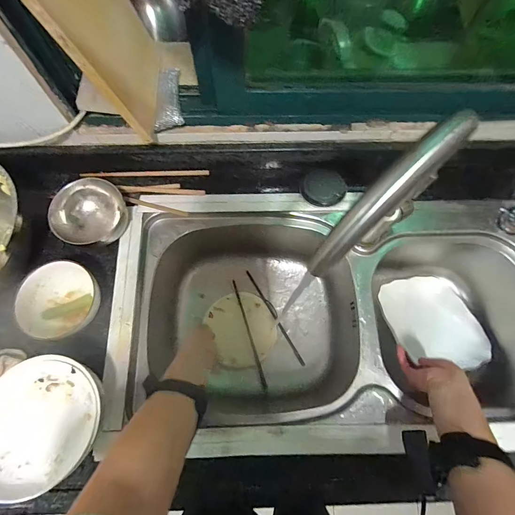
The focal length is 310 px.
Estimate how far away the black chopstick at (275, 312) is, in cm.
67.9
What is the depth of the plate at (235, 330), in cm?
66.7
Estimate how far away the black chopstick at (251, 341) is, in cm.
66.5
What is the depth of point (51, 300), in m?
0.448
